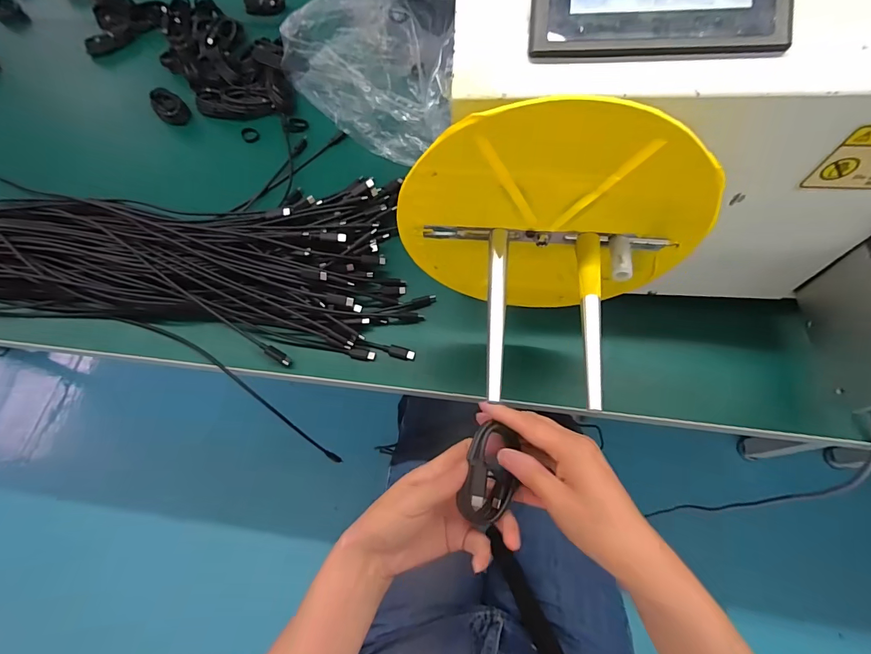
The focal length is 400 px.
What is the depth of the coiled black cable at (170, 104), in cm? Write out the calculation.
Endpoints: (152, 90), (186, 124)
Real size ~ 7.3 cm
Size in pixels = sqrt((186 - 152)**2 + (124 - 90)**2) = 48 px
Distance from the camera = focal length * real size / size in pixels = 400 * 7.3 / 48 = 60.8 cm
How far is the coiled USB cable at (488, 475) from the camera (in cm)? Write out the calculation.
Endpoints: (504, 426), (477, 528)
Real size ~ 7.9 cm
Size in pixels = sqrt((504 - 477)**2 + (528 - 426)**2) = 106 px
Distance from the camera = focal length * real size / size in pixels = 400 * 7.9 / 106 = 29.8 cm
